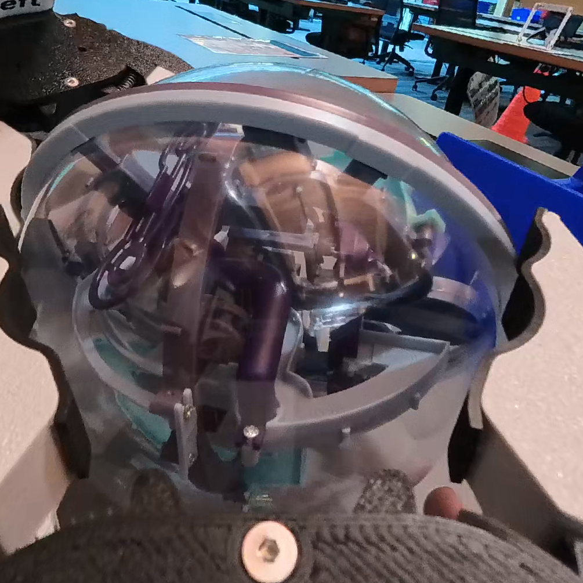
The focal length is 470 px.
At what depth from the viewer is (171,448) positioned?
135 mm

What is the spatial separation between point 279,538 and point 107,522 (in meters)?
0.020

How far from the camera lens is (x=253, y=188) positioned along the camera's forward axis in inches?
4.33

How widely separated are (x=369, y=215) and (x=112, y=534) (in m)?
0.084

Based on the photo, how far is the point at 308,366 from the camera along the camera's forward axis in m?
0.125

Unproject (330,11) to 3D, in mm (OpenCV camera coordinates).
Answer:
(298, -2137, 3299)

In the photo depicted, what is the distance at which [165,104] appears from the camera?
103 mm

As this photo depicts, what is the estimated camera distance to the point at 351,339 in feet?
0.407

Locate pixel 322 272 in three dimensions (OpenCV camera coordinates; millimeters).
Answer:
(8, -6, 117)

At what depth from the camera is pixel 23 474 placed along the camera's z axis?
64 millimetres

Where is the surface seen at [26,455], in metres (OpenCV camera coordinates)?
(-0.036, 0.021, 0.065)

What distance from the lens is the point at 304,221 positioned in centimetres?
11.3

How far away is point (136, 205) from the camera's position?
115 millimetres

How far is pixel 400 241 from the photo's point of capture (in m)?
0.117
